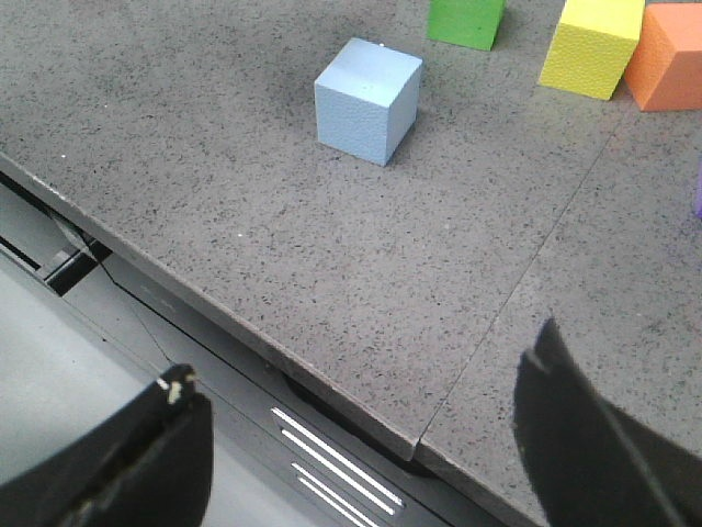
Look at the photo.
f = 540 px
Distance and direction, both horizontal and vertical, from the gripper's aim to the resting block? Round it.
Right 0.01 m and up 0.04 m
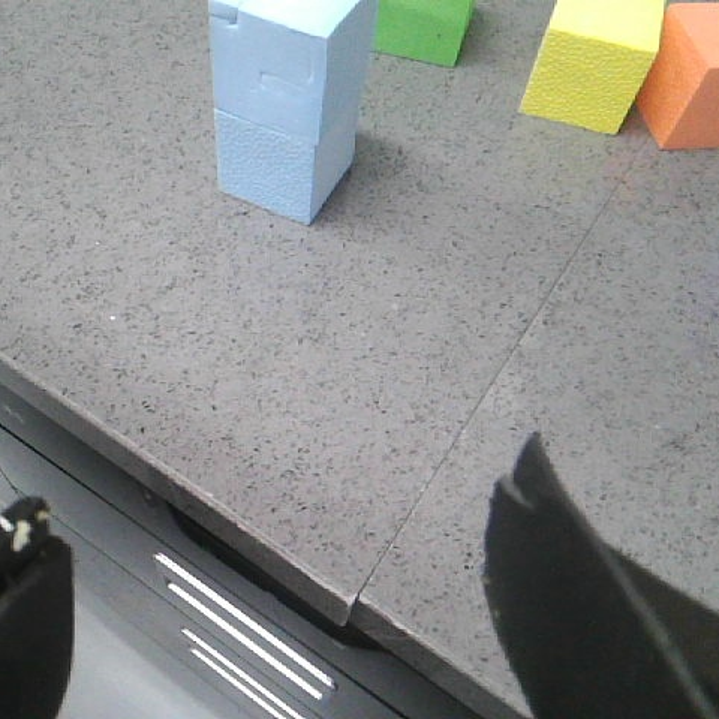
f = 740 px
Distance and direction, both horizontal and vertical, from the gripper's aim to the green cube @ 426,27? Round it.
Right 0.10 m and up 0.09 m
